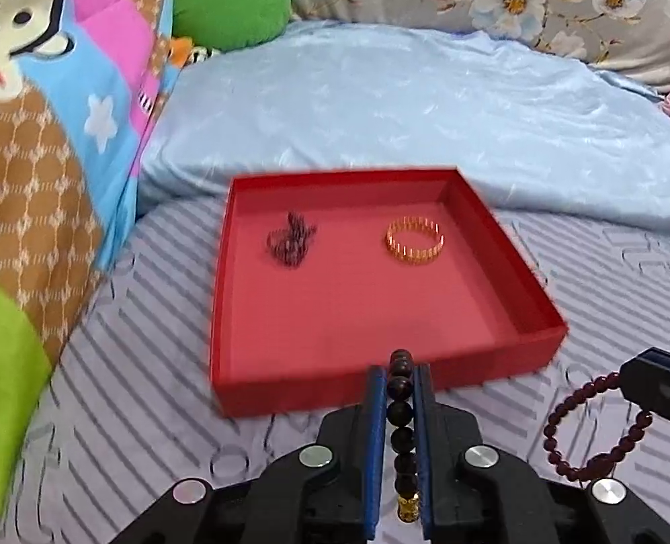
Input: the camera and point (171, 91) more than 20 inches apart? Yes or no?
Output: Yes.
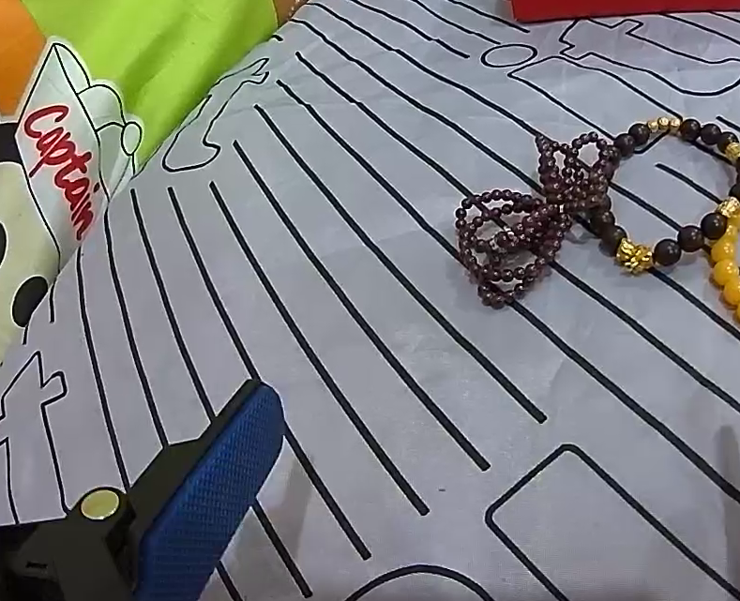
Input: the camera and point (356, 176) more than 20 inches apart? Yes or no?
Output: No.
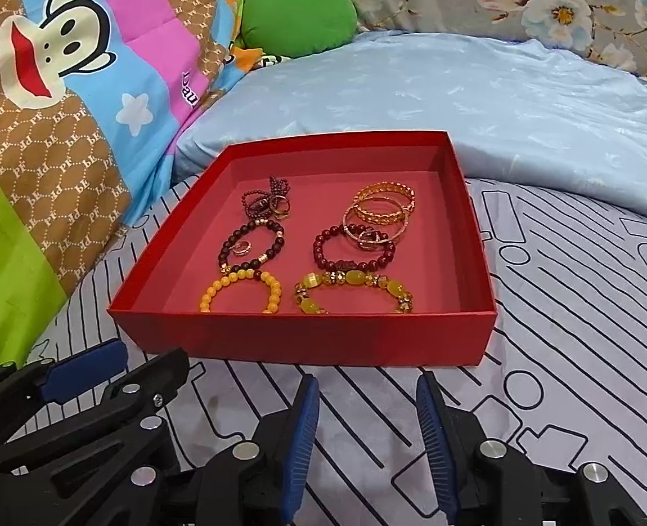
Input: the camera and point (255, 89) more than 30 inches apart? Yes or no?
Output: No.
